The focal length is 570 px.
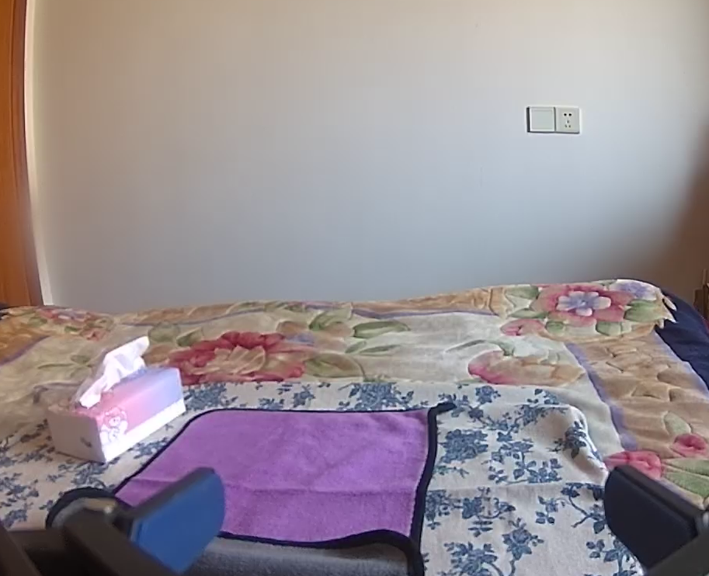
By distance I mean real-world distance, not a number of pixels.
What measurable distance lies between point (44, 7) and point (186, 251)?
117.0cm

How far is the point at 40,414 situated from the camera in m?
0.717

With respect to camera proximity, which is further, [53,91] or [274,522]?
[53,91]

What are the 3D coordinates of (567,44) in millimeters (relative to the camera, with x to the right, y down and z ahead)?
(642, -777, 1600)

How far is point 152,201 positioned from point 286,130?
1.757 feet

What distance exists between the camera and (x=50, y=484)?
1.604 ft

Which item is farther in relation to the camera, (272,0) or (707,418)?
(272,0)

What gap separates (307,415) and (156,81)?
62.81 inches

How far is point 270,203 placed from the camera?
72.75 inches

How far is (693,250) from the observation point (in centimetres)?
165.2

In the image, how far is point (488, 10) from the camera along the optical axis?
5.310 ft

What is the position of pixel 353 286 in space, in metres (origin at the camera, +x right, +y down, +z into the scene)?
(-0.003, -0.007, 1.867)

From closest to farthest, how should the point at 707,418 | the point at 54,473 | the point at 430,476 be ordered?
the point at 430,476 < the point at 54,473 < the point at 707,418

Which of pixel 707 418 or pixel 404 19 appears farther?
pixel 404 19

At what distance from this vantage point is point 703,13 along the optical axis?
1.484 metres

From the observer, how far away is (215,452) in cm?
54.2

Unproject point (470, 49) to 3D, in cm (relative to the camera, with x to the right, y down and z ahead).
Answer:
(34.1, -74.7, 165.3)

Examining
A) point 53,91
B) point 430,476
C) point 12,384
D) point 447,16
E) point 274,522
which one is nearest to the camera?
point 274,522

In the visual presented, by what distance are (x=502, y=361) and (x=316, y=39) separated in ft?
4.368

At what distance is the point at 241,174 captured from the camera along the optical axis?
1840 mm

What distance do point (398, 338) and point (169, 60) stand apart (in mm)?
1394

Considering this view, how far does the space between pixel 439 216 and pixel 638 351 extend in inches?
41.47

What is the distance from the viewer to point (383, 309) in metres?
1.062
